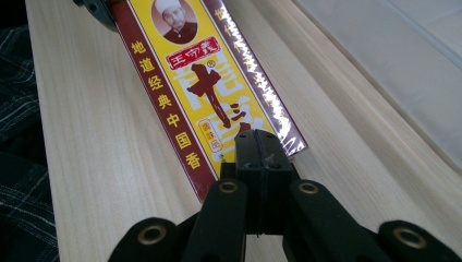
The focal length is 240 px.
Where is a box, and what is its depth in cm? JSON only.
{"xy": [213, 94], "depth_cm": 11.8}
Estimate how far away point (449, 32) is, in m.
0.172
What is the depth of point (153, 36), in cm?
12.3
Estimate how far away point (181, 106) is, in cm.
11.8
